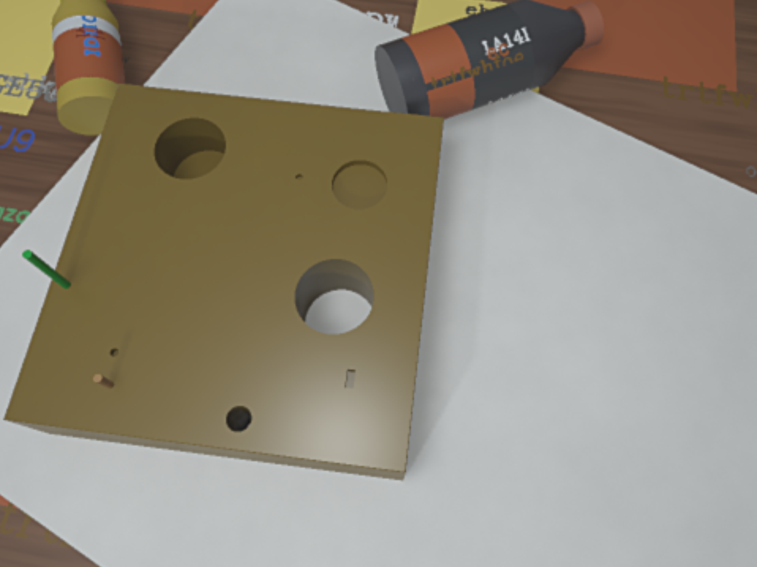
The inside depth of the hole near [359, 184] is 0.6 cm.
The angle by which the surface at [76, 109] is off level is 90°.
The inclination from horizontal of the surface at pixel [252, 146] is 0°.
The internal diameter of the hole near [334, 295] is 4.3 cm.
